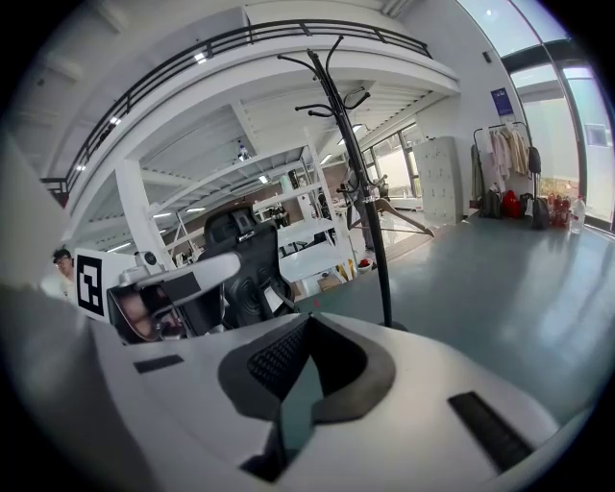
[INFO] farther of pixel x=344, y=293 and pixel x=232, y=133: pixel x=232, y=133
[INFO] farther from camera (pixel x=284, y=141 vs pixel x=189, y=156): pixel x=284, y=141
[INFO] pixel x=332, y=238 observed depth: 2.1 meters
